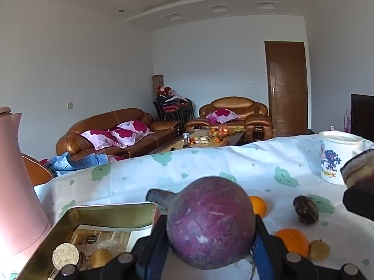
is the beet-like fruit at (210, 221) thinner than 0.77 in across no
